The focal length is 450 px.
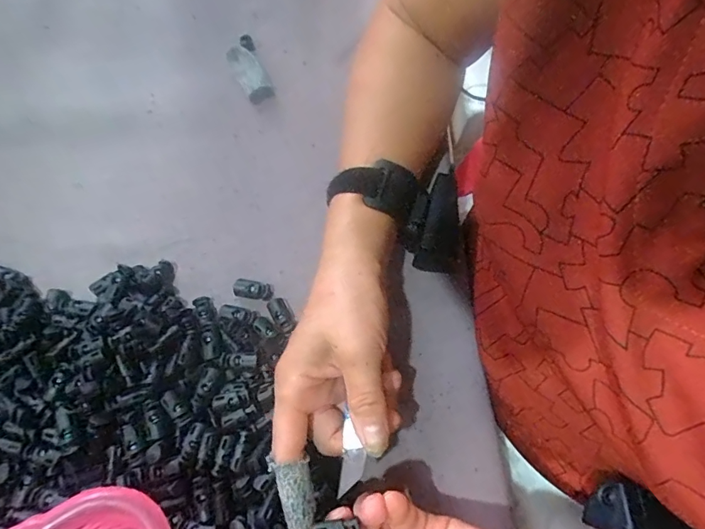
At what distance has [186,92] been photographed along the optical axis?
0.408m

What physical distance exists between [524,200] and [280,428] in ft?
0.606

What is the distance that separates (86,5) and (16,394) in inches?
13.85

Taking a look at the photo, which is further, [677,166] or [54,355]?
[54,355]

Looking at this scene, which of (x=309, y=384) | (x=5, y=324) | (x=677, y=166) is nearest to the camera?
(x=677, y=166)

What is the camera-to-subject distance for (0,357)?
0.325 meters

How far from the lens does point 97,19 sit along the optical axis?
0.424 meters

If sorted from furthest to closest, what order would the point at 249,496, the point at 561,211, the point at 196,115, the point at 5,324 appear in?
the point at 196,115 > the point at 5,324 > the point at 249,496 > the point at 561,211

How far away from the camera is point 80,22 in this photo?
421 mm

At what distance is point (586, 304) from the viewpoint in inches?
8.80

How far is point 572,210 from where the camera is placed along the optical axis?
219mm

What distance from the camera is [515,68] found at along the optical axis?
0.215 m

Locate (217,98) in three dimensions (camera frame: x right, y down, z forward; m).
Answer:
(-0.120, -0.148, 0.402)

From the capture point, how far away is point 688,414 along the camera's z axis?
0.183 meters

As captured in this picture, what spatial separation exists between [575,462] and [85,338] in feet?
1.167

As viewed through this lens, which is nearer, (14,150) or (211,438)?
(211,438)

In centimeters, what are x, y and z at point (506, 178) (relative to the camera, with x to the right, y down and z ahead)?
(8.0, -4.4, 23.4)

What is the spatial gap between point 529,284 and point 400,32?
20.0 centimetres

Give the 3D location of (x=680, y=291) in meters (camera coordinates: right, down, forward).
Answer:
(0.137, 0.011, 0.189)

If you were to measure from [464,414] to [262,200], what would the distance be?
0.764ft

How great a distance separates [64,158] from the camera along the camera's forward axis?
396 mm

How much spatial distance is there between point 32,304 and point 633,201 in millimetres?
395

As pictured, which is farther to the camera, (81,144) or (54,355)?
(81,144)
